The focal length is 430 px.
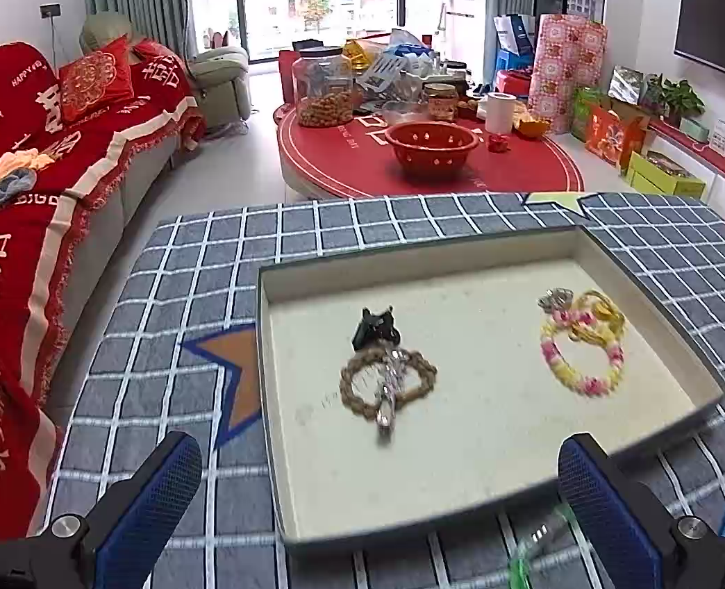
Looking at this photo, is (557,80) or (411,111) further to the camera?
(557,80)

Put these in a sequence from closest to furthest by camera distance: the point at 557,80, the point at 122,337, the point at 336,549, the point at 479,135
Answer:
the point at 336,549, the point at 122,337, the point at 479,135, the point at 557,80

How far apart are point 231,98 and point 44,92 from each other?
1065mm

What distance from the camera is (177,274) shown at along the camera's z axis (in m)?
0.380

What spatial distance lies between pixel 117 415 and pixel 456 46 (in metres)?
4.411

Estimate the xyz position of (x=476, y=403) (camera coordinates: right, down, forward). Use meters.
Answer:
(0.070, 0.067, 0.253)

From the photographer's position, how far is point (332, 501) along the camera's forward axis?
0.685ft

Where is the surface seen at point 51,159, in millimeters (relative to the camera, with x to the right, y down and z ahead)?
(-992, -440, 1055)

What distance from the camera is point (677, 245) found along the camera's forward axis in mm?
397

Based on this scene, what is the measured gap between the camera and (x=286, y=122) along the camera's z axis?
1132 millimetres

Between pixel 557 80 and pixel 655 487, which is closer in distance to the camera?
pixel 655 487

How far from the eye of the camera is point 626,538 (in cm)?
6.4

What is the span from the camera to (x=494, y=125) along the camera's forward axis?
1.006 m

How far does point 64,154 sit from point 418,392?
4.688ft

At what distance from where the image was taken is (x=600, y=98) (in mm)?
2043

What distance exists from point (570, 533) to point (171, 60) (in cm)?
226.9

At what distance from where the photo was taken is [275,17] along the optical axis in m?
3.700

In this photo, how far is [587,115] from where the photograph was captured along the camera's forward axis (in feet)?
6.926

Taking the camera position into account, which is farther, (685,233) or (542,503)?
(685,233)

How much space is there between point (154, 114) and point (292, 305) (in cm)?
163.0

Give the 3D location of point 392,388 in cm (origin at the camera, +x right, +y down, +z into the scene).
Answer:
(1.7, 5.6, 25.1)

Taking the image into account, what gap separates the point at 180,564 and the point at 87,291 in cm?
102.2

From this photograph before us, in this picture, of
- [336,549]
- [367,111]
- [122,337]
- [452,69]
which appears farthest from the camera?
[452,69]
